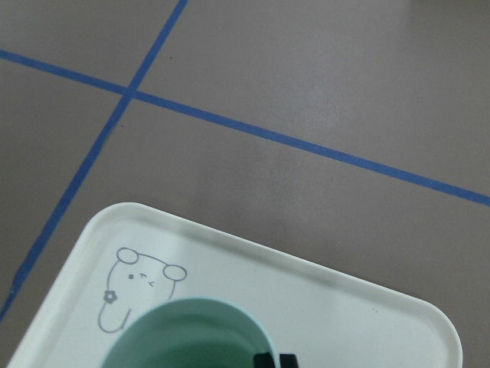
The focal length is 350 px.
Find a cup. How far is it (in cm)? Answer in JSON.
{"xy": [191, 338], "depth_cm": 20.4}
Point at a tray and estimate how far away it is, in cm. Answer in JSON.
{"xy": [344, 299], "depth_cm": 25.3}
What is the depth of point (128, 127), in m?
0.317
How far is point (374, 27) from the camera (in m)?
0.380
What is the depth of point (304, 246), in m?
0.272
